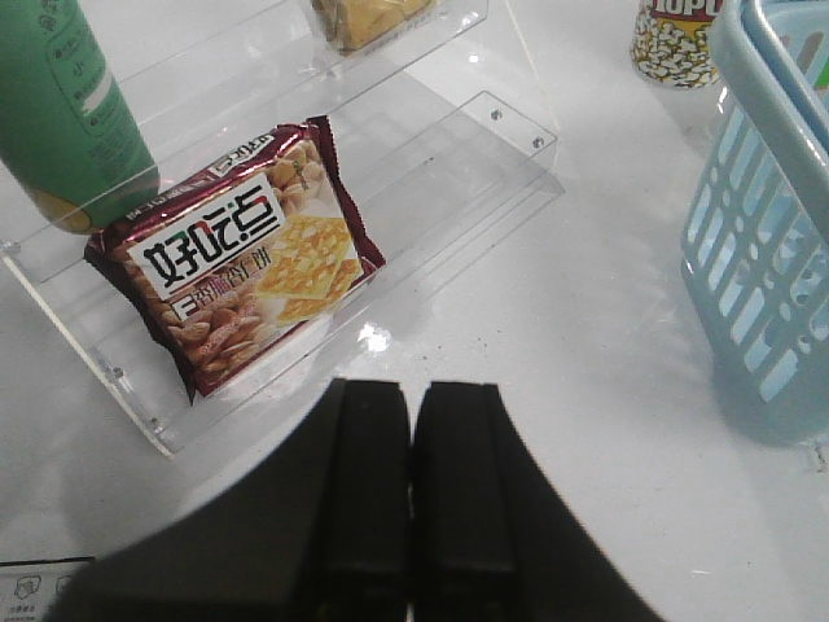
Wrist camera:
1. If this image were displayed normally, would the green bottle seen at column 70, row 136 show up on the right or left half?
Left
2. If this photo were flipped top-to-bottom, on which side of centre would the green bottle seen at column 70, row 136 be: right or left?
Left
